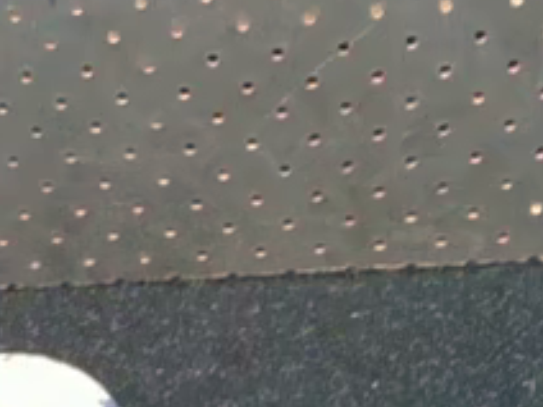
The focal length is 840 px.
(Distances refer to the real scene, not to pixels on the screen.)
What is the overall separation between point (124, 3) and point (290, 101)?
0.253 ft

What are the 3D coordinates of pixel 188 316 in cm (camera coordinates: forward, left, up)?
(36.0, 3.7, -4.8)

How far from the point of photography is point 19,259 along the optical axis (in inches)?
14.76

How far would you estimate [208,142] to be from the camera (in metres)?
0.35

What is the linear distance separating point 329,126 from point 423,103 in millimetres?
38

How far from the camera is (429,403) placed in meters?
0.31

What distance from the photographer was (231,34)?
32.9 centimetres

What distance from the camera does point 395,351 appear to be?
33.8cm

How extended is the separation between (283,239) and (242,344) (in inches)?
2.09

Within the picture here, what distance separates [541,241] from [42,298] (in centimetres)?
21.9

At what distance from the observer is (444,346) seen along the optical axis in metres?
0.34

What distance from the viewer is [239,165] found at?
35.6 centimetres

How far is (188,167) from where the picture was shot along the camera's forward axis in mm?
356

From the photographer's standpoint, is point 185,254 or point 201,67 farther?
point 185,254

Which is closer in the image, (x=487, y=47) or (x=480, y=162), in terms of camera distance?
(x=487, y=47)

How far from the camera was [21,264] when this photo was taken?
37.6cm

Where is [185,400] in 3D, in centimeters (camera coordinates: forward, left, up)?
(31.9, 3.4, -7.5)

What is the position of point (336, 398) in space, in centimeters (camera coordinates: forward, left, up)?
(31.7, -2.2, -7.1)

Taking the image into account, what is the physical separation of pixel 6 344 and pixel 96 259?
0.06 meters

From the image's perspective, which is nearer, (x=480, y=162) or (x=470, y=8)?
(x=470, y=8)

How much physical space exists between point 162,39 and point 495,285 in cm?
17.2
